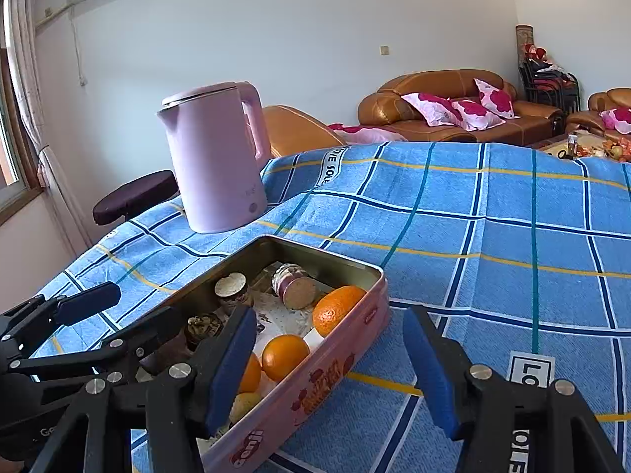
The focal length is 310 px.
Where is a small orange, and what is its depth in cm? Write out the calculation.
Pixel: (333, 306)
Opposite edges: (315, 327), (353, 286)
Size in pixels = sqrt((353 - 315)**2 + (327 - 286)**2) = 56 px
Physical size ~ 4.2 cm
Distance = focal length * physical size / size in pixels = 310 * 4.2 / 56 = 23.2 cm
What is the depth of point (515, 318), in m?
0.21
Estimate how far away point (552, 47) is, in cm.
265.9
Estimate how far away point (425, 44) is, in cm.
253.1
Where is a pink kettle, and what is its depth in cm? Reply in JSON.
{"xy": [217, 165], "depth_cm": 40.8}
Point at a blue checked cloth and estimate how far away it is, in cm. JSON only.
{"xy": [582, 262], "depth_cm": 23.3}
